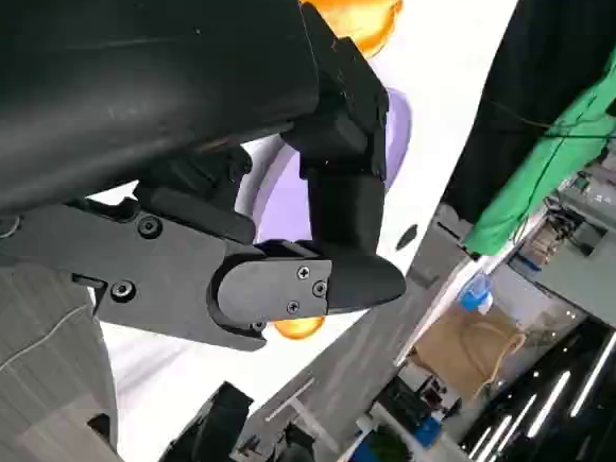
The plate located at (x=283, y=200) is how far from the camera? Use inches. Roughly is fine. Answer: 14 inches
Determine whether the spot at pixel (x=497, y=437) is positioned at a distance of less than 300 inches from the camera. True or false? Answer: true
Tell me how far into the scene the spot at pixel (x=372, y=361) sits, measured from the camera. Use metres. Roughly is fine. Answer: 4.80 metres
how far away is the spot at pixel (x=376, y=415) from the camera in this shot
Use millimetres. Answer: 6655 millimetres
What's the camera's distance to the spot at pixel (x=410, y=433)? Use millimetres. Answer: 6419 millimetres
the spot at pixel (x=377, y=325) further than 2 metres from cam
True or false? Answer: true
